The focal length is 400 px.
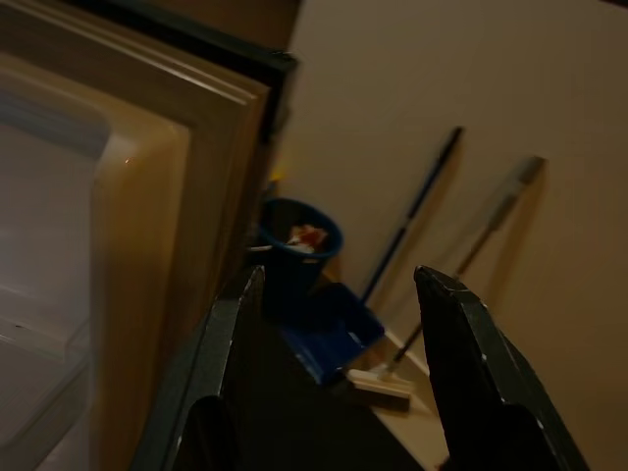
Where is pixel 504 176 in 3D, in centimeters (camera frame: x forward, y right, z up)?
(90.1, 42.6, 13.8)

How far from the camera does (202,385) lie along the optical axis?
6.8 cm

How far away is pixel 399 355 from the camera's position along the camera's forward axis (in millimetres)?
1040

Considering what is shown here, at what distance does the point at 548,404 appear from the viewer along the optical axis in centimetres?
6.6

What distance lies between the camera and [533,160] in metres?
0.856

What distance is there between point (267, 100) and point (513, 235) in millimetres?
812

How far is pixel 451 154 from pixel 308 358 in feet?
2.224

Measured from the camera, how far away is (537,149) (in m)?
0.853

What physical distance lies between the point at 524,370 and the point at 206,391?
0.185 ft

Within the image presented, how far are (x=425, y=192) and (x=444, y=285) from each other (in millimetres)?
968

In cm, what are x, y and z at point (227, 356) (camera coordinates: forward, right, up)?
(7.3, -1.6, -2.2)

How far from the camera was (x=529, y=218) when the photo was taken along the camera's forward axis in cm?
88.6

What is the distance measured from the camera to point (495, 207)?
924 mm

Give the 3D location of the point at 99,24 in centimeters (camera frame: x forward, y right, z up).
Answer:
(19.5, -10.7, 10.5)

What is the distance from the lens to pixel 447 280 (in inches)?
3.91

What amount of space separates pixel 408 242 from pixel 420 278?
1.025m

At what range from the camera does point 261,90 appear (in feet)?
0.851
